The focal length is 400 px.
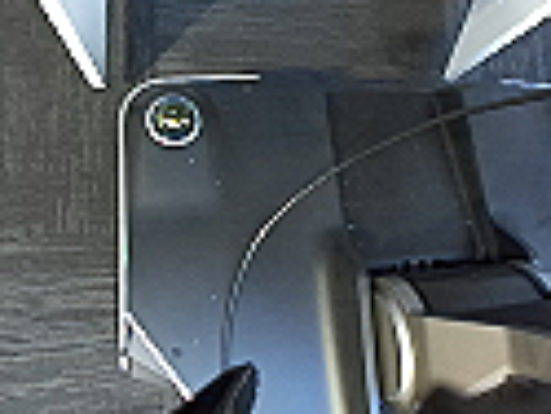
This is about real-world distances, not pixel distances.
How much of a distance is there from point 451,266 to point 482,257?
0.163ft

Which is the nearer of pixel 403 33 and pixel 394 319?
pixel 394 319

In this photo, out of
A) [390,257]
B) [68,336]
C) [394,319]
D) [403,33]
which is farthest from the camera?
[403,33]

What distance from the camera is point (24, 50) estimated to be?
669 millimetres

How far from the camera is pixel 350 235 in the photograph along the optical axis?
465 millimetres

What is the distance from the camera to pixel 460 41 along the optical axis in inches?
30.63

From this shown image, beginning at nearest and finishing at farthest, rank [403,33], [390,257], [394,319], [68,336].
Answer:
1. [394,319]
2. [390,257]
3. [68,336]
4. [403,33]

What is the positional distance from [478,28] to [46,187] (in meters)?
0.804

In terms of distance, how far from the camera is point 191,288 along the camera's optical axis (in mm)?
395

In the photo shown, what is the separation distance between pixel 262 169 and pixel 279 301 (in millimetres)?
144

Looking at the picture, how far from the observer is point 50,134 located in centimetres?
66.6

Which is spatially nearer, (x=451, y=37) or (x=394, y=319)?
(x=394, y=319)

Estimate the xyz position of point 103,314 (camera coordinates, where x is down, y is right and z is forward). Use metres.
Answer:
(0.173, -0.273, 0.647)

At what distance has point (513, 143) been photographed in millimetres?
513

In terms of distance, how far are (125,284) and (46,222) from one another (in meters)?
0.344

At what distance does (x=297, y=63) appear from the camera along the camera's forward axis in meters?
0.767

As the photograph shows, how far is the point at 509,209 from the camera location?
0.486m

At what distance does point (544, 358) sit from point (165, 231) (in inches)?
13.09

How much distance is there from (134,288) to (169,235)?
0.060 m

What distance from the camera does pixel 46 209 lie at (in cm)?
65.1

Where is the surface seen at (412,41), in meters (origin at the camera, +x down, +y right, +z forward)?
(-0.347, 0.287, 0.822)

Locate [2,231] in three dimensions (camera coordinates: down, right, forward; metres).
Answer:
(0.038, -0.419, 0.637)

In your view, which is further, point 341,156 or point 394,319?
point 341,156
